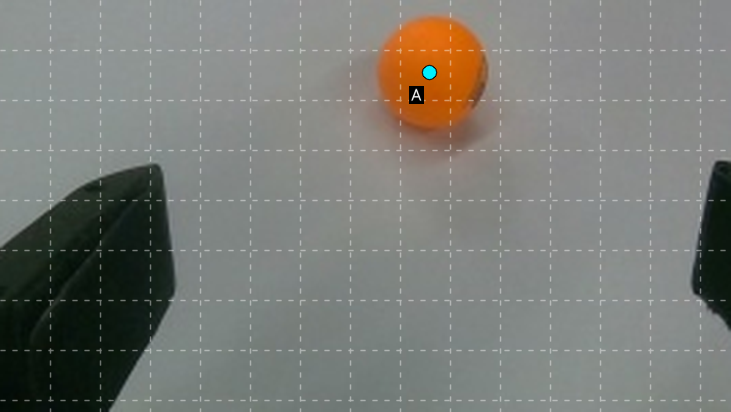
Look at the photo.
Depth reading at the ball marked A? The camera is 7.9 inches from the ball marked A.
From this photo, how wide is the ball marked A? The ball marked A: about 1.5 inches.
